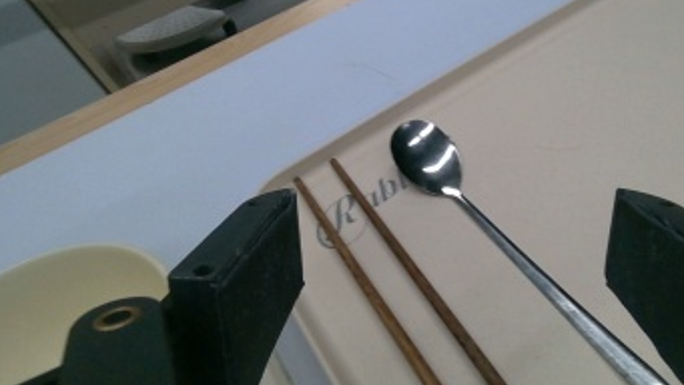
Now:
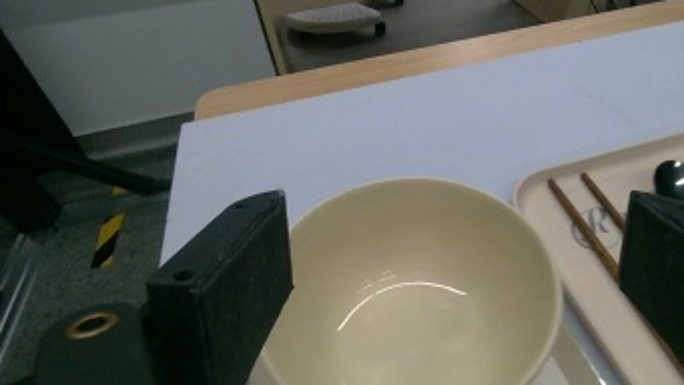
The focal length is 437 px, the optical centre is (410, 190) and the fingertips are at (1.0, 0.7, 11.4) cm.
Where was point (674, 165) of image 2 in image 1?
[405, 126]
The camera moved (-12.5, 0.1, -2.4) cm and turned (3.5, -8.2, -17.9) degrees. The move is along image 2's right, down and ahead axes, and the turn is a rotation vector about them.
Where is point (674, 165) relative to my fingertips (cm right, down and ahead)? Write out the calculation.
In image 1: (405, 126)
Lens distortion: small
Corrected for the turn = (405, 126) rotated by (-3.5, 8.2, 17.9) degrees = (483, 163)
Parallax in x = 483 - 674 = -191 px
Pixels from centre = 483 - 410 = 73 px
Depth = (focal length · move right - pixels from centre · move ahead) / parallax = (437 · (-12.5) - 73 · (-2.4)) / (-191) = (-5462.5 - (-175.2)) / (-191) = -5287.3 / (-191) = 27.7 cm
Right of the camera ≈ 17.0 cm
Down from the camera ≈ -1.6 cm
Offset = (right, down, depth) - fingertips = (17.0, -1.6, 27.7) - (1.0, 0.7, 11.4) = (16.0, -2.3, 16.3) cm
Would closing now pinch that exact spot? no
